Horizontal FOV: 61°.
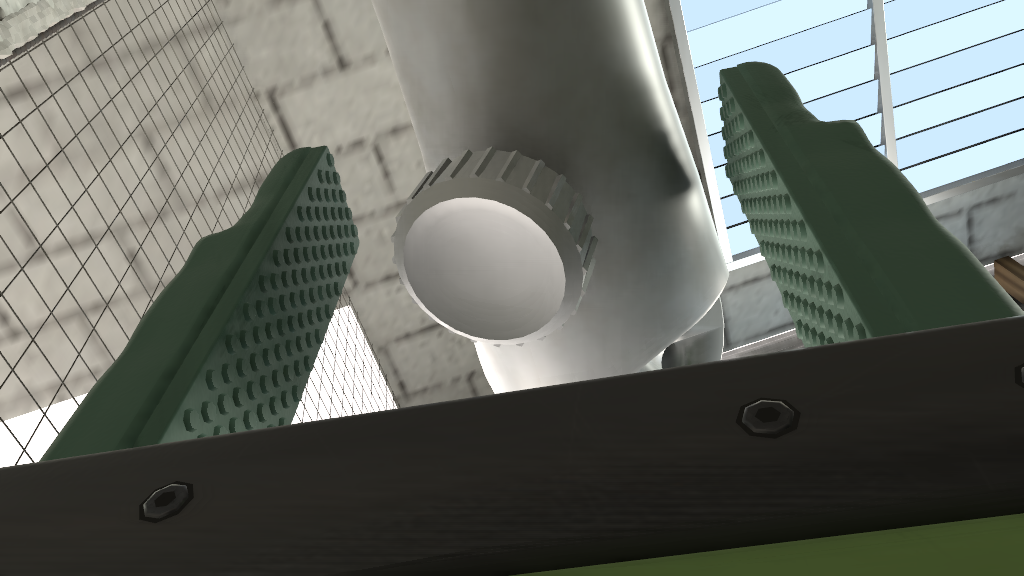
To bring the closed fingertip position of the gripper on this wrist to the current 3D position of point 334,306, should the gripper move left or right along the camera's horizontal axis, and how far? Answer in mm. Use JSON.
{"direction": "left", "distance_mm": 38}

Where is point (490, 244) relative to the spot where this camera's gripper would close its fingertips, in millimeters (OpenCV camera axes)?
(-7, 19, -40)

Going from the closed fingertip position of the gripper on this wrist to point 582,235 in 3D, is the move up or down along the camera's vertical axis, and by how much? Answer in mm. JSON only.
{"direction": "down", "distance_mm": 18}

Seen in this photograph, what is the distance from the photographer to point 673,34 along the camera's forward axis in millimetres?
2348

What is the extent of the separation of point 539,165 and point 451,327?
1.29 inches

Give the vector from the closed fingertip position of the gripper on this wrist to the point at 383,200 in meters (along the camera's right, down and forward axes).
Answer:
(-0.368, -0.221, 2.304)

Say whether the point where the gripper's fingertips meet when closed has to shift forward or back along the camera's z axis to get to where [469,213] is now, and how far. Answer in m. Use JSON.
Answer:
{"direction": "back", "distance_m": 0.042}

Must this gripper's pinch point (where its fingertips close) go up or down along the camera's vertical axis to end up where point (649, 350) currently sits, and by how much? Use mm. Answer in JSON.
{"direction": "down", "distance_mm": 39}

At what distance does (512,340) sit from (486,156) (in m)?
0.03

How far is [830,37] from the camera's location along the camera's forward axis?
2.40 m

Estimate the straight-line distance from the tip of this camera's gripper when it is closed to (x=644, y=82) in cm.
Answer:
3.2

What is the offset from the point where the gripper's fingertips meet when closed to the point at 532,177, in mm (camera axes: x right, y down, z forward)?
(0, 9, -44)

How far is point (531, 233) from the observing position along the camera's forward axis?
0.460 feet

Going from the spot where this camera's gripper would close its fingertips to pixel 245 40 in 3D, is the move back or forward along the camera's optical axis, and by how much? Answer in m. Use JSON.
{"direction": "forward", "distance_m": 2.055}

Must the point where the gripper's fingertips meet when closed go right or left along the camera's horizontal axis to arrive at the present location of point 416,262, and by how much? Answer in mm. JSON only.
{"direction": "left", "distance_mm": 20}

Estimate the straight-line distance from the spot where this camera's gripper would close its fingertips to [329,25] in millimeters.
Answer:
2215

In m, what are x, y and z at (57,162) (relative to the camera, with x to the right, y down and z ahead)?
(-1.201, -0.332, 2.320)

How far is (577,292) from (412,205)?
0.100ft

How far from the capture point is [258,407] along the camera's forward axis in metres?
0.13

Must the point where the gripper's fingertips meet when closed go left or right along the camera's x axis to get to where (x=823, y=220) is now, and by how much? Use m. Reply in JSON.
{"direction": "right", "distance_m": 0.037}
